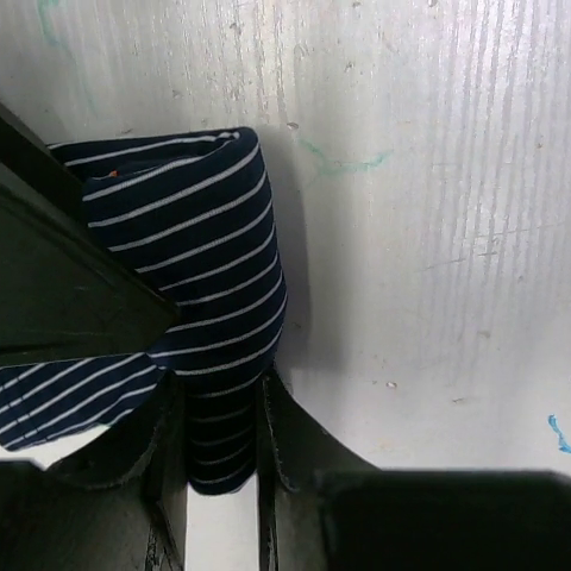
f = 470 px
Estimate the camera's range to the cloth near x=179, y=205. A rough figure will do. Answer in a sentence.
Answer: It's roughly 11 cm from the lens.
What lateral correction lines the TCP up with the cloth near x=179, y=205? A rough figure will do. Tell me briefly.
Answer: 1 cm left to line up with the cloth near x=179, y=205.
